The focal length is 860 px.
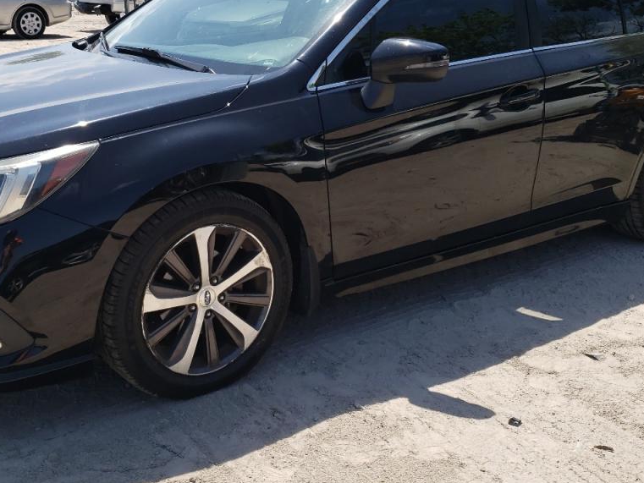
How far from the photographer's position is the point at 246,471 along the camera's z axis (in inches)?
112

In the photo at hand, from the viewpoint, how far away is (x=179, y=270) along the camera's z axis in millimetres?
3072

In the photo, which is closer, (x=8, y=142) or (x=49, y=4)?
(x=8, y=142)

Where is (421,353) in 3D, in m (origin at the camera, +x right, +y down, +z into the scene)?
(0.42, 0.47, 3.72)

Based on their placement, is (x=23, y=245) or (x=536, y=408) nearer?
(x=23, y=245)

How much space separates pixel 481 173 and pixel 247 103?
1.25 m

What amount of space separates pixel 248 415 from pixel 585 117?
2325mm

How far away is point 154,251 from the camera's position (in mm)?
2944

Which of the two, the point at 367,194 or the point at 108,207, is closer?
the point at 108,207

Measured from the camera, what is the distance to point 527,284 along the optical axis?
4.51 m

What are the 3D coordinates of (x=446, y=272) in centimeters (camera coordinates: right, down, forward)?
(66, 16, 465)

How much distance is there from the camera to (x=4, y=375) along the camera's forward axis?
2.80 meters

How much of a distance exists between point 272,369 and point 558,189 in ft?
5.84

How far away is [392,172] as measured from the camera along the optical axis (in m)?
3.57

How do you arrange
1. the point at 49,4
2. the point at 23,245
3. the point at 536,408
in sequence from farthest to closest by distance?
the point at 49,4
the point at 536,408
the point at 23,245

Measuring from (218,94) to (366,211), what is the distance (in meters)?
0.79

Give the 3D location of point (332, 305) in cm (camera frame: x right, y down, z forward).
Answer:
(5, 31, 419)

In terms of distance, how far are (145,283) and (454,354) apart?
1423 millimetres

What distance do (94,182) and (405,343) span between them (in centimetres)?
161

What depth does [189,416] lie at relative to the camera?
3.14 meters

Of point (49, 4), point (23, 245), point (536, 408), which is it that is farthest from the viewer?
point (49, 4)

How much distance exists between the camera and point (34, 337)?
9.20 feet

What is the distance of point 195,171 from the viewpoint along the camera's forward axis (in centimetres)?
300
